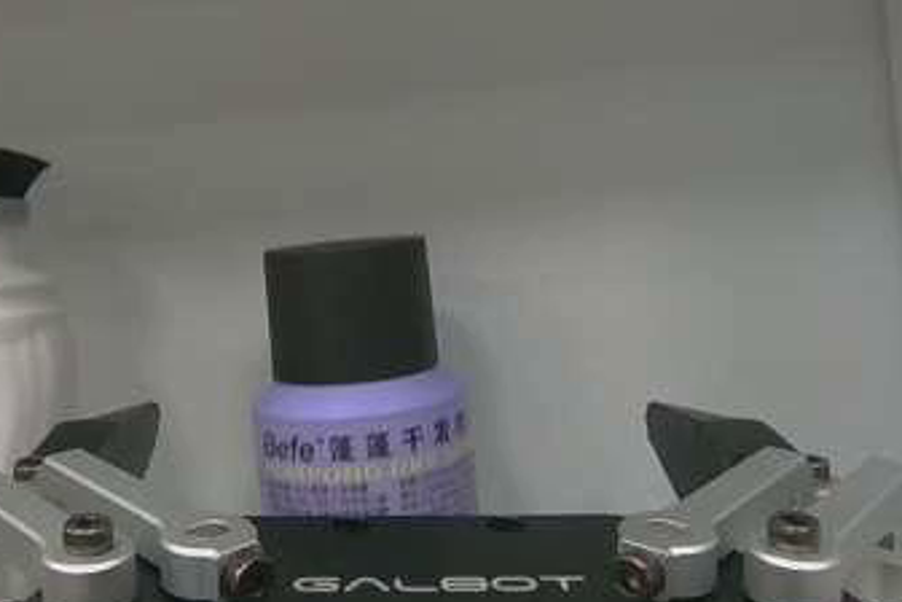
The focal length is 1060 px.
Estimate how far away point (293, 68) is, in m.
0.253
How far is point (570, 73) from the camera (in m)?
0.245
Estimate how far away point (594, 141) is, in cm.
24.4
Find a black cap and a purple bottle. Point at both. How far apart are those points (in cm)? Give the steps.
Black cap: pixel (350, 302), depth ≈ 20.3 cm
Purple bottle: pixel (361, 420), depth ≈ 19.9 cm
Gap in the image plane ≈ 2.2 cm
Depth gap = 20.3 - 19.9 = 0.4 cm
Total distance = √(gap in the image plane² + depth gap²) = √(2.2² + 0.4²) = 2.2 cm
